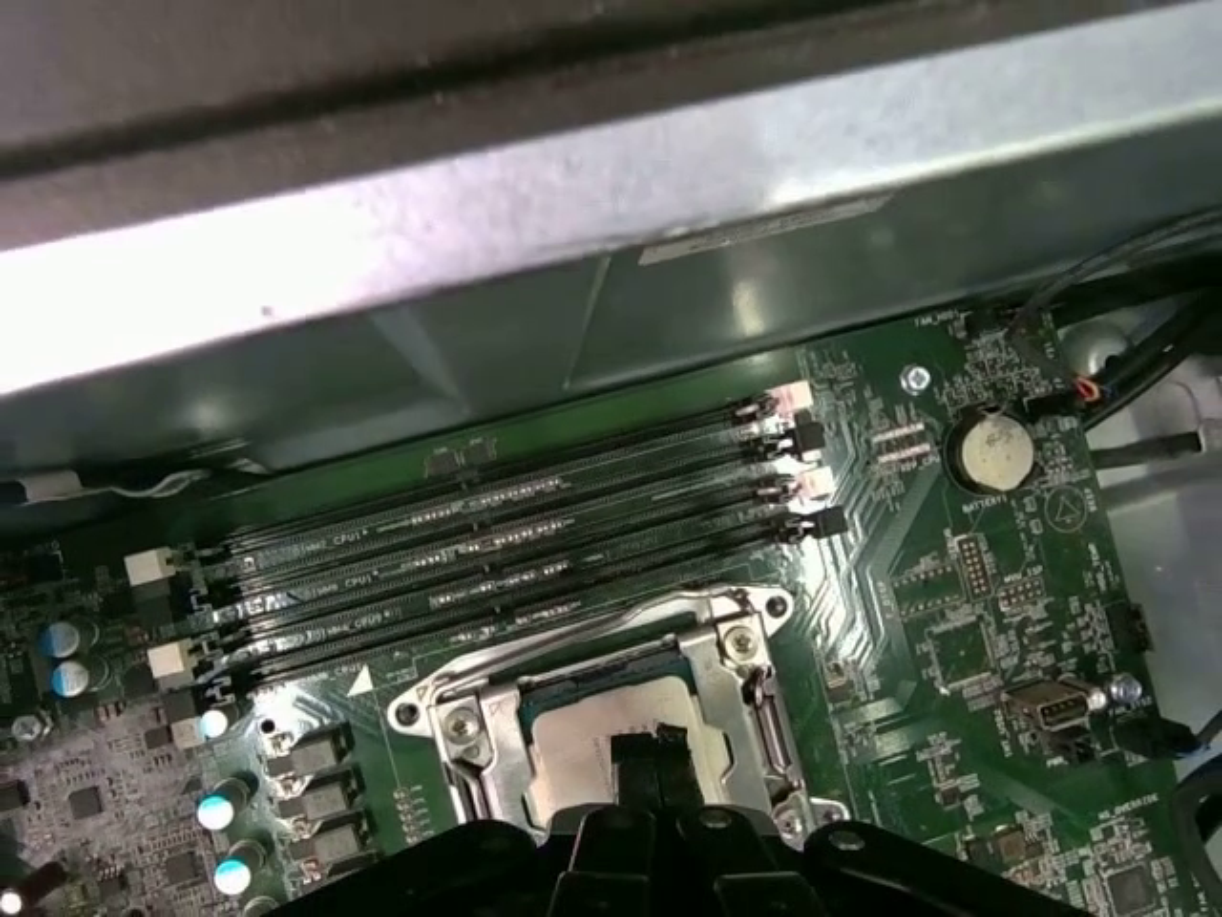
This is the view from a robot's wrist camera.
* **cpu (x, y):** 569,751
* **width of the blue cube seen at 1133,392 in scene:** Not visible
